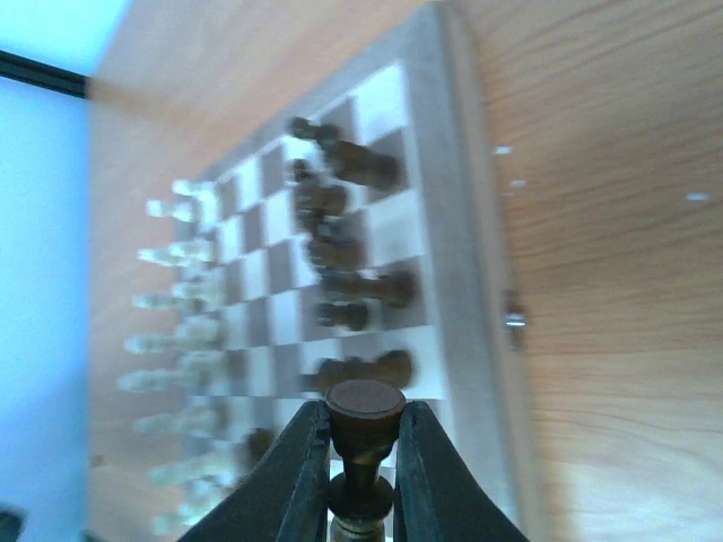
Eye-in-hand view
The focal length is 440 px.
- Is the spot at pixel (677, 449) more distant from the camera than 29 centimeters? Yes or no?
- No.
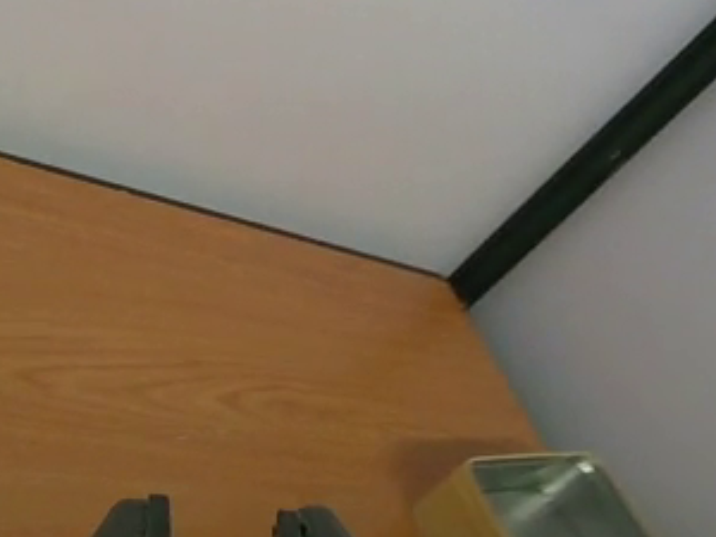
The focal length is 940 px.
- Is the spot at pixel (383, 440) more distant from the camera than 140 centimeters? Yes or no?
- No.
